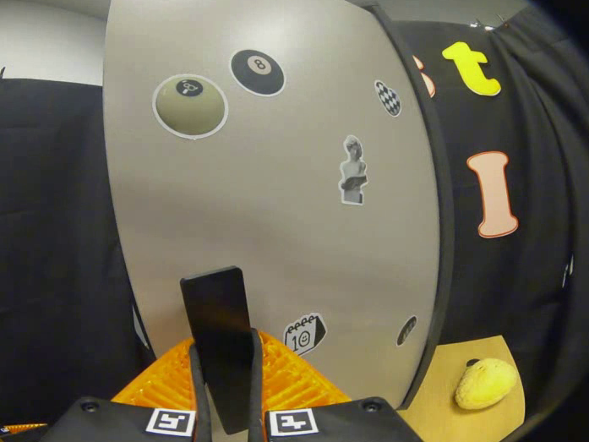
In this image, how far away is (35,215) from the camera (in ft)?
2.281

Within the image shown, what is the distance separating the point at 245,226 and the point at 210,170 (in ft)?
0.140

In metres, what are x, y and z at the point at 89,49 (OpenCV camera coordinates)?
(-1.246, -1.342, 1.036)

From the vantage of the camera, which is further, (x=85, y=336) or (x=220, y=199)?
(x=85, y=336)

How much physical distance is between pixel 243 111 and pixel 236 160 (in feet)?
0.126

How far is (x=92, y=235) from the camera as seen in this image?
94.6cm

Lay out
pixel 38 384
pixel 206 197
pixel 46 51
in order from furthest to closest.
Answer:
pixel 46 51 > pixel 38 384 > pixel 206 197

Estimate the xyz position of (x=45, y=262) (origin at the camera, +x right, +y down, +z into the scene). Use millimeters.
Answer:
(-968, 192, 713)

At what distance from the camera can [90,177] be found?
97.1 centimetres

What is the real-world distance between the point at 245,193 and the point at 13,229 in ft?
3.602

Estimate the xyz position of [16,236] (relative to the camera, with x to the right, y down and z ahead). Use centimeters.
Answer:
(-102.9, 6.4, 60.5)

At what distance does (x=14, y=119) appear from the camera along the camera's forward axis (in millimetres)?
581

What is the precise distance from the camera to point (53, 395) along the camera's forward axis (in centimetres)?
55.0

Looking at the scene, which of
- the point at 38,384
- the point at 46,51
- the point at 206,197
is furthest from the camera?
the point at 46,51

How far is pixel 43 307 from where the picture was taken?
2.174 ft

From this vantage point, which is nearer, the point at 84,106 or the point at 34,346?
the point at 34,346

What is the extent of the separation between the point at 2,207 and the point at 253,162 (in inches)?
43.76

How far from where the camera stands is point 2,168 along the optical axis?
0.550m

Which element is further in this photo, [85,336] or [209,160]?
[85,336]

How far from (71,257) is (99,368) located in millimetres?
617

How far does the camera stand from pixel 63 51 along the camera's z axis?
86.1 centimetres

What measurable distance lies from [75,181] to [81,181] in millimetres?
31

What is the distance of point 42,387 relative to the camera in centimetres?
52.1
